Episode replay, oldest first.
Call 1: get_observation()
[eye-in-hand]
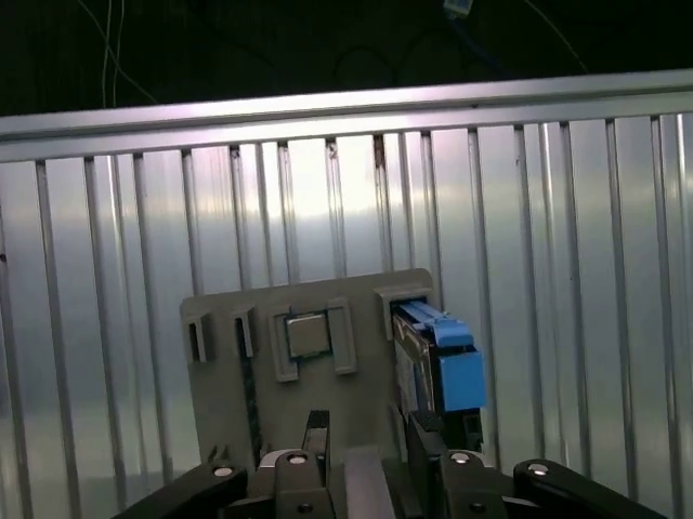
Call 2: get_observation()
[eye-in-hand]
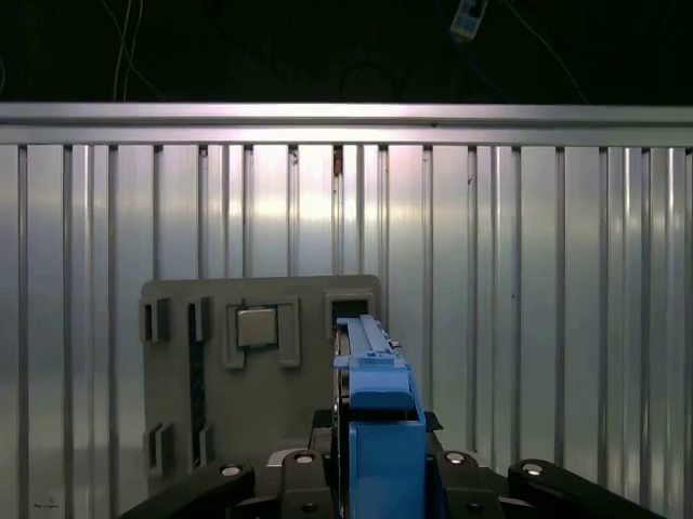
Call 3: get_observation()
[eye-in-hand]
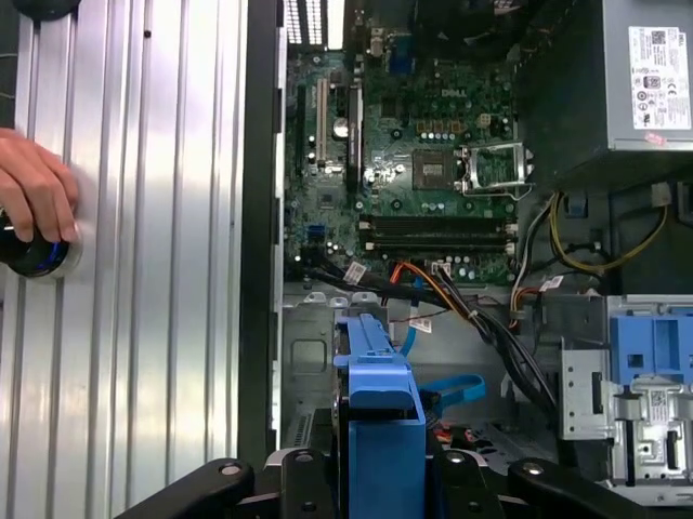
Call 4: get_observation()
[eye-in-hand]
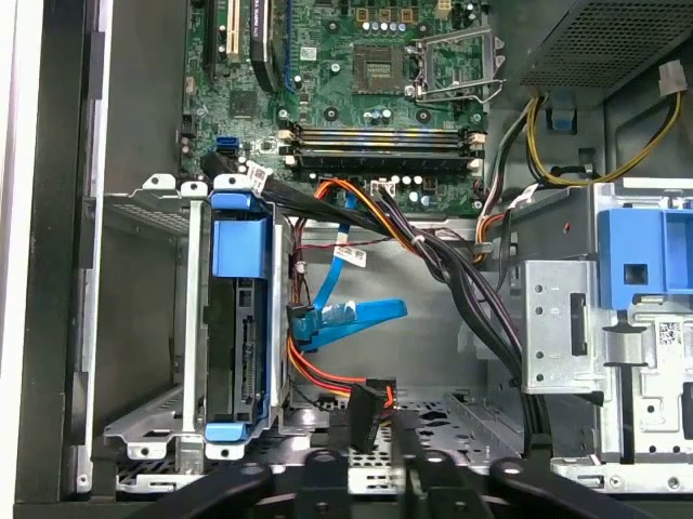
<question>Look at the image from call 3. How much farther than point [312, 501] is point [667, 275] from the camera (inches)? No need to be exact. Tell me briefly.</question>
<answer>11 inches.</answer>
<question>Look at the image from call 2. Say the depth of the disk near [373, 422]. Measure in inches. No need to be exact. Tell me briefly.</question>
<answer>It's about 5 inches away.</answer>
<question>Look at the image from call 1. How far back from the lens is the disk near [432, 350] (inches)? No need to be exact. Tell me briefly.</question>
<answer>I'd say 8 inches.</answer>
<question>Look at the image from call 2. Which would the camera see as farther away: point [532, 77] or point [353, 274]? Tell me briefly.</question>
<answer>Point [532, 77] is the farther one.</answer>
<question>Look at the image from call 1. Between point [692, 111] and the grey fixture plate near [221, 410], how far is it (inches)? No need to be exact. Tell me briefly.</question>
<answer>Around 19 inches.</answer>
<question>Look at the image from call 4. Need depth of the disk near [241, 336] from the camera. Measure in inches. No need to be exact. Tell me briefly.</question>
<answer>That's 8 inches.</answer>
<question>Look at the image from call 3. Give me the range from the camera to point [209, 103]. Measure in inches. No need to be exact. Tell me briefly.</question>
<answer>Point [209, 103] sits about 18 inches away.</answer>
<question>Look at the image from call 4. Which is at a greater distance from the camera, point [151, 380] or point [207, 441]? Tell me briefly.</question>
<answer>The farther one is point [151, 380].</answer>
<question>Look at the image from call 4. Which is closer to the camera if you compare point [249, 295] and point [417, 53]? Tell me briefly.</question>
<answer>Point [249, 295] sits closer.</answer>
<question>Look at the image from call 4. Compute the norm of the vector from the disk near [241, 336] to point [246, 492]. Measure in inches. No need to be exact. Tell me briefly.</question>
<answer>~4 inches</answer>
